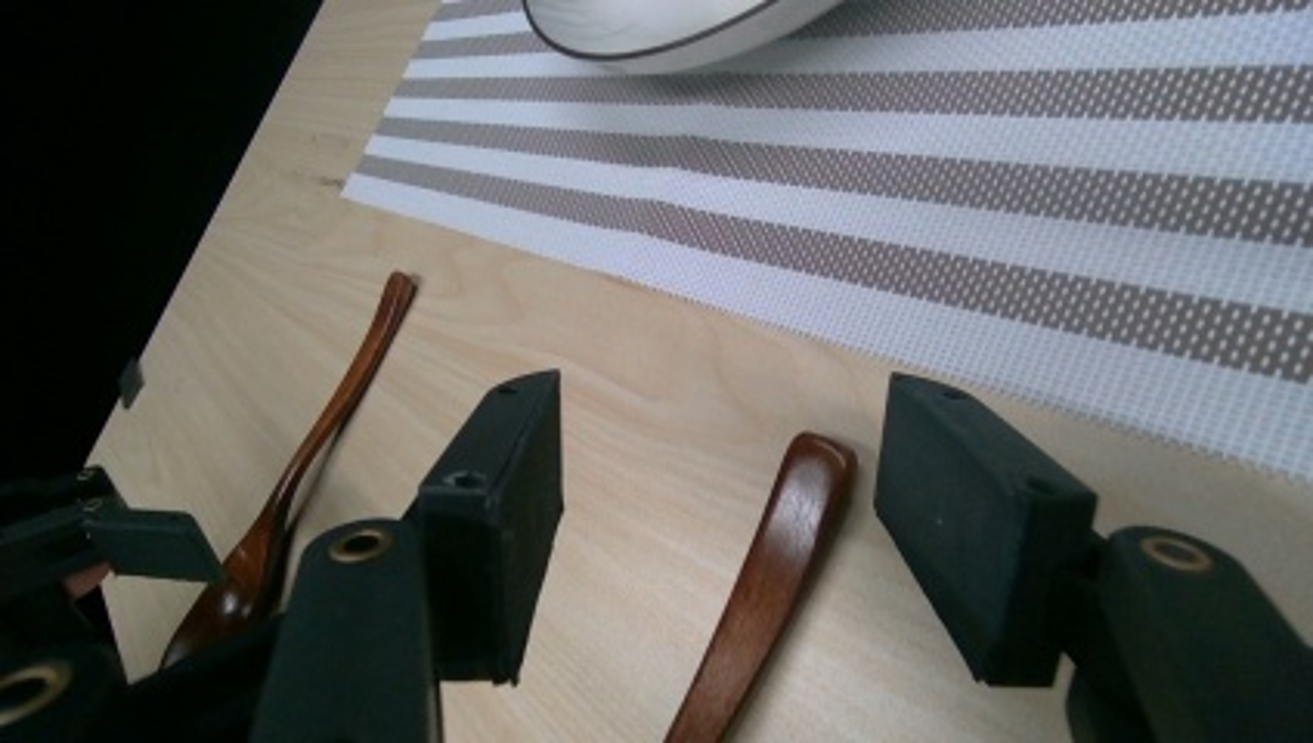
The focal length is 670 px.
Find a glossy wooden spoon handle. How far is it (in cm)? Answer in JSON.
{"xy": [812, 481], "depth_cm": 13.9}
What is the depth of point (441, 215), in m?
0.285
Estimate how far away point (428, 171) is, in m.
0.304
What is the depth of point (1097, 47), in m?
0.140
